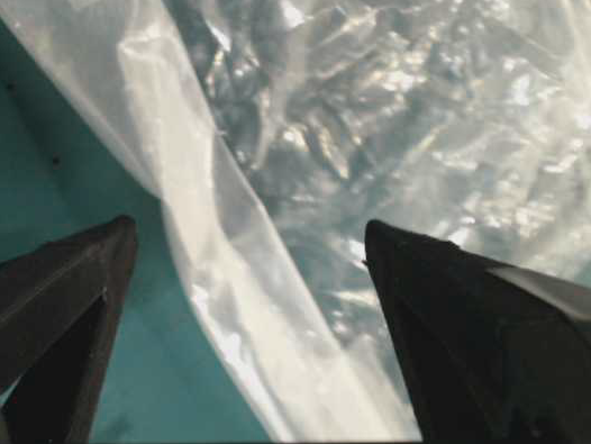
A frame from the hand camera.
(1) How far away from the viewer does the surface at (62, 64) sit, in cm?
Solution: About 16.4 cm.
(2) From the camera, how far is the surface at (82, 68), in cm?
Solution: About 16.6 cm.
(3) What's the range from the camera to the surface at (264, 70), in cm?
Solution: About 19.4 cm.
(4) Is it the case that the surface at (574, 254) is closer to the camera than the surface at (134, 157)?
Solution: No.
